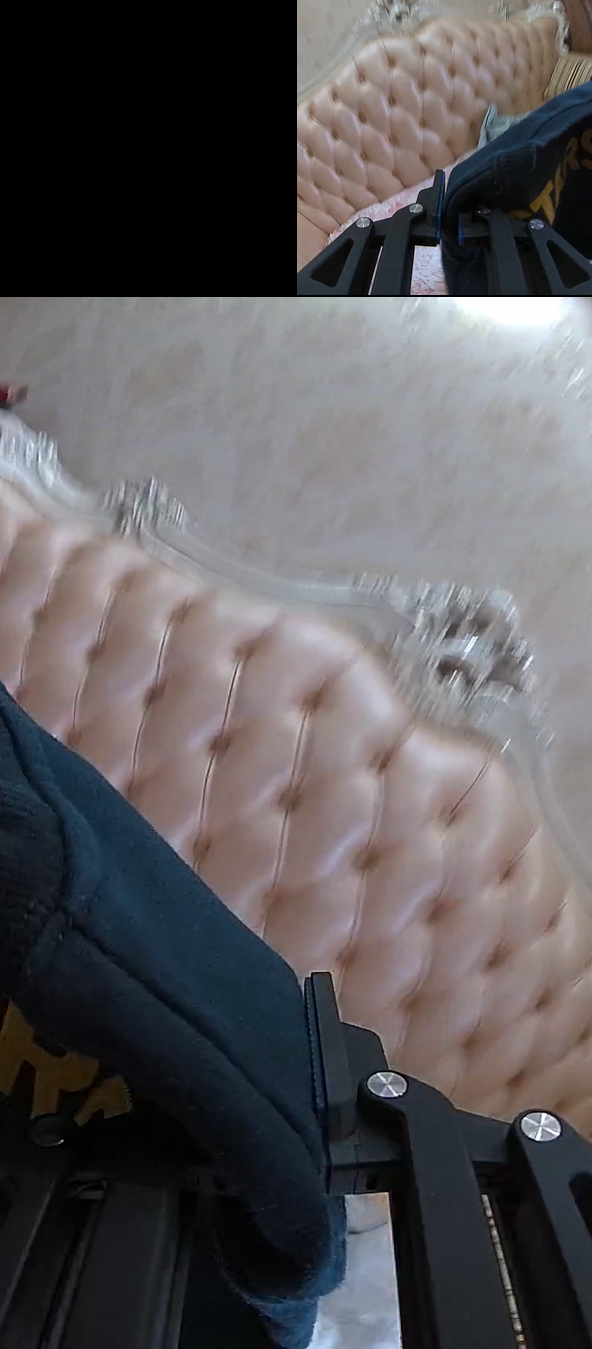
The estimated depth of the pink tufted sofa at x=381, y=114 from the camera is 23.6 inches.
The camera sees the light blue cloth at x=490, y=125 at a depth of 28.3 inches.
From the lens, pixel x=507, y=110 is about 31.0 inches away.
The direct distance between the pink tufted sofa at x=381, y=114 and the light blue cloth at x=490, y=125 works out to 17.6 inches.
